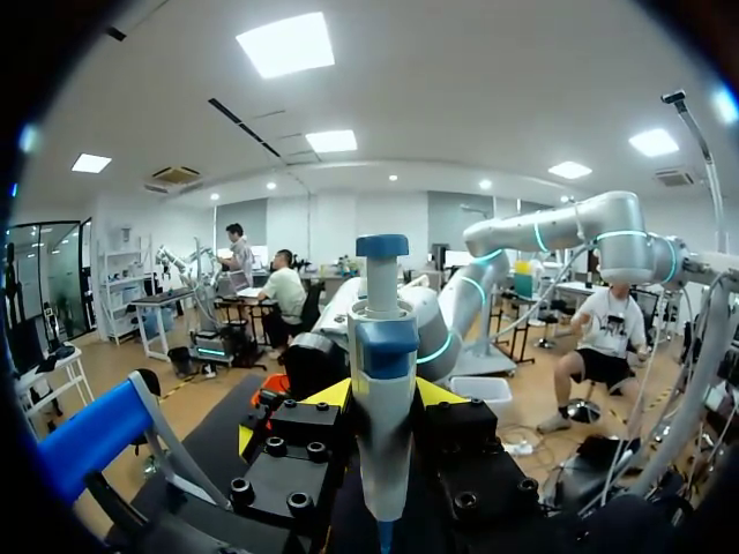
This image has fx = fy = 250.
[INFO] estimated depth of point (542, 128): 1.88 m
[INFO] point (487, 323) vs point (291, 147) farther: point (291, 147)
[INFO] estimated depth of point (370, 222): 5.25 m
[INFO] point (308, 187)/point (248, 102) closer to camera: point (248, 102)
[INFO] distance from camera to point (334, 185): 4.63 m
[INFO] direct distance point (334, 185)–point (487, 323): 3.93 m
[INFO] direct distance point (248, 102)–point (370, 222): 3.86 m
